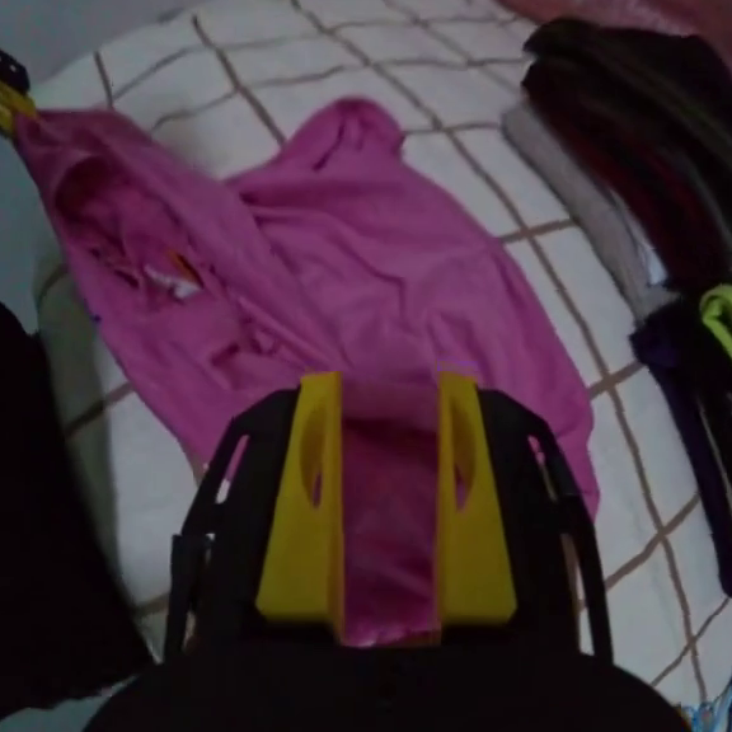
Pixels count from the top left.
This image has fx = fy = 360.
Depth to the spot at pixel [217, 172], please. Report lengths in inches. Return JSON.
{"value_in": 15.6}
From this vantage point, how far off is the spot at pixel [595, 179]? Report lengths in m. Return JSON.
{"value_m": 0.353}
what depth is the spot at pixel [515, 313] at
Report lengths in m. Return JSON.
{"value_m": 0.323}
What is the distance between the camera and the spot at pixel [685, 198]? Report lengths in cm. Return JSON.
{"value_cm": 24.6}
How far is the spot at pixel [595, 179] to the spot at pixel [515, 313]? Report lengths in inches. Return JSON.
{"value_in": 9.0}
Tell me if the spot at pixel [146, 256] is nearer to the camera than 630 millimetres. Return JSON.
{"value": true}
